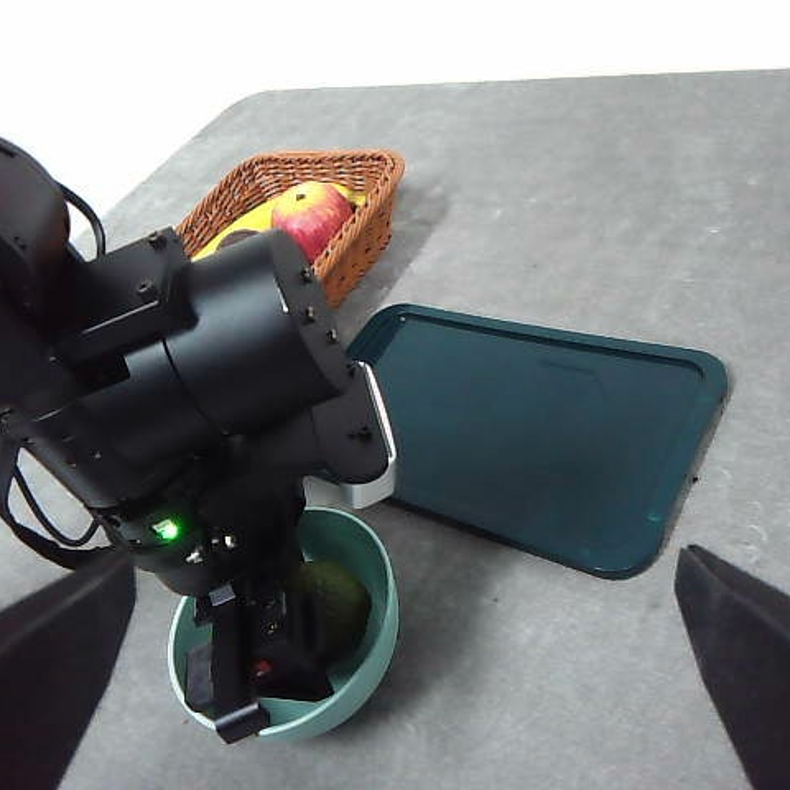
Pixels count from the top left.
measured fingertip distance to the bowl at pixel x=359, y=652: 273 millimetres
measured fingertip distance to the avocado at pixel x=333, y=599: 250 millimetres
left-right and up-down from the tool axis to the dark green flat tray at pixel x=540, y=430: right: 84 millimetres, then down: 117 millimetres
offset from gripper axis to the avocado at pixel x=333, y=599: left: 35 millimetres, then down: 152 millimetres
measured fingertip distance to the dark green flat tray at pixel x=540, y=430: 348 millimetres
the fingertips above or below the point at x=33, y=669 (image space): above
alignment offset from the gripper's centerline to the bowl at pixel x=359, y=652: left: 23 millimetres, then down: 186 millimetres
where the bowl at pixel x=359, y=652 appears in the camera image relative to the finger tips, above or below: below
